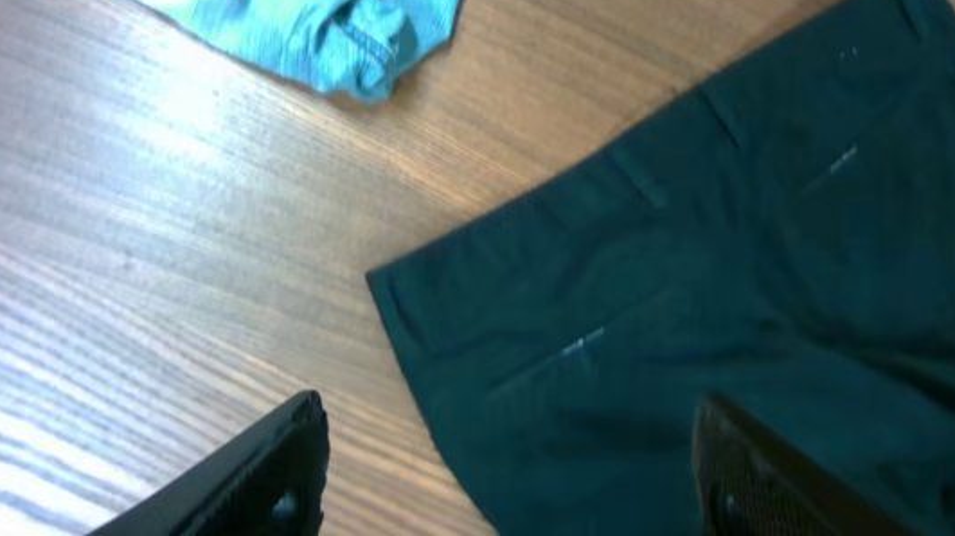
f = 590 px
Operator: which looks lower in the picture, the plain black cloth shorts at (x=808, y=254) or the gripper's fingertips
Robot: The gripper's fingertips
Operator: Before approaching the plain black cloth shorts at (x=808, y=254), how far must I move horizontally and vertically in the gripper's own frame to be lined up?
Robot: Right: 196 mm, then down: 123 mm
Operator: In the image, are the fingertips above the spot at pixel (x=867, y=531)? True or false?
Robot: True
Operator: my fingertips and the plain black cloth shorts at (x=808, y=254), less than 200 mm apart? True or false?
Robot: False
